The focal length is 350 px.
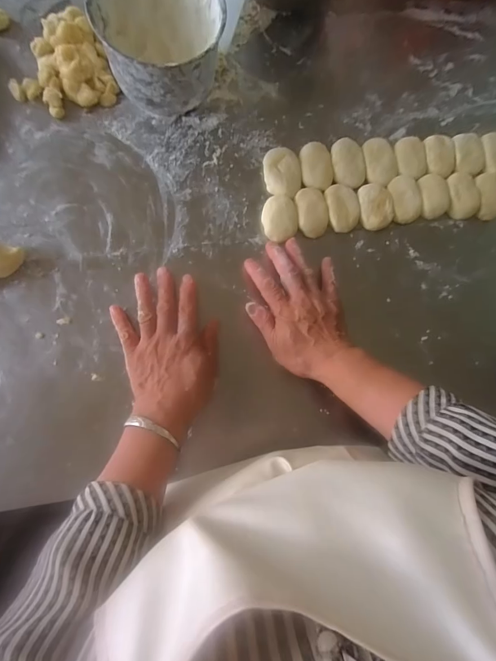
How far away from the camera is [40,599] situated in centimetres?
26.3

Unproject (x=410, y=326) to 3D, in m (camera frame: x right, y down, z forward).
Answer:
(0.215, -0.005, 0.470)

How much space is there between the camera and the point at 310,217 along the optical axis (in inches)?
18.32

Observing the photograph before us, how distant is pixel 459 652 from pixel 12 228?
1.788ft

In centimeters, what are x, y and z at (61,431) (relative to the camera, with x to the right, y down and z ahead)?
(-21.9, 11.9, 41.7)

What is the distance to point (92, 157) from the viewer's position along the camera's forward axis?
1.519 feet

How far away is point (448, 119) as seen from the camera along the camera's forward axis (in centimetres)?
52.0

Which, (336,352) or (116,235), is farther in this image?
(116,235)

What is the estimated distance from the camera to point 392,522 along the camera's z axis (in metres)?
0.20

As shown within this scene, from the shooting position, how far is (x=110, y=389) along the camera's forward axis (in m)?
0.43

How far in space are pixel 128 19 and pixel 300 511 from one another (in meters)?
0.58

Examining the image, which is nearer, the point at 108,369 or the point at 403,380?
the point at 403,380

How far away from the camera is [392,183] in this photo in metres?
0.48

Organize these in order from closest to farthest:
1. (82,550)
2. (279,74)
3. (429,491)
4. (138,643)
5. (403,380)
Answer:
(138,643)
(429,491)
(82,550)
(403,380)
(279,74)

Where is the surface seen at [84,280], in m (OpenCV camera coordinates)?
(-0.205, -0.063, 0.445)

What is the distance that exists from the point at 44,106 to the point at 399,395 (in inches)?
21.95

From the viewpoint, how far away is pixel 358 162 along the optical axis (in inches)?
18.91

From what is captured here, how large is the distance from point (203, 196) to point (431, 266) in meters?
0.32

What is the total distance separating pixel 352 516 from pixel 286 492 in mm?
50

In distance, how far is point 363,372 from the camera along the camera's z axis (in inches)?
14.62

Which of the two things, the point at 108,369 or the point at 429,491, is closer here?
the point at 429,491

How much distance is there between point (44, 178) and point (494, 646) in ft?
1.87

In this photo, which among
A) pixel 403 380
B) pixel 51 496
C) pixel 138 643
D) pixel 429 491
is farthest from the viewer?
pixel 51 496
